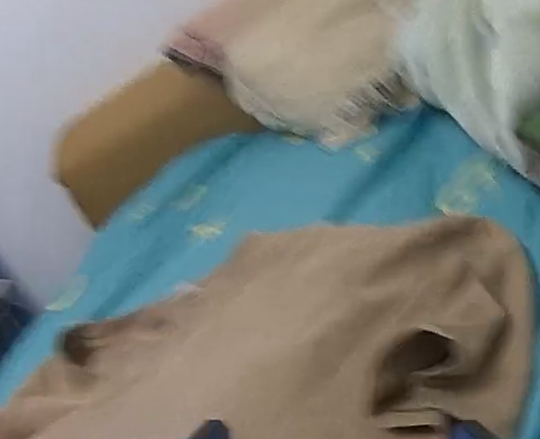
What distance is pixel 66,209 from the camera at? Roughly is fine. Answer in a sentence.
The range from the camera to pixel 66,209 is 1246 mm.
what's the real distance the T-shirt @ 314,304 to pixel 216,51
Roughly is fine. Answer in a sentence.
Measured point to point, the T-shirt @ 314,304 and pixel 216,51 are 589 mm apart.
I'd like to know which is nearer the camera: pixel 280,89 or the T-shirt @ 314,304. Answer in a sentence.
Comparing pixel 280,89 and the T-shirt @ 314,304, the smaller distance from the camera belongs to the T-shirt @ 314,304.
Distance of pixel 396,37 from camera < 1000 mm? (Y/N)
Y
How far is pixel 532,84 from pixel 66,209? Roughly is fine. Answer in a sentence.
The segment joining pixel 532,84 and pixel 66,209 has a length of 1095 mm.
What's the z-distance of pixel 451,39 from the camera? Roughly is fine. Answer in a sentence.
Pixel 451,39 sits 422 mm from the camera.
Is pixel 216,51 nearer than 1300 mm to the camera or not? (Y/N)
Y
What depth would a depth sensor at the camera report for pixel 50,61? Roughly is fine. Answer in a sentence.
Pixel 50,61 appears at a camera distance of 1132 mm.
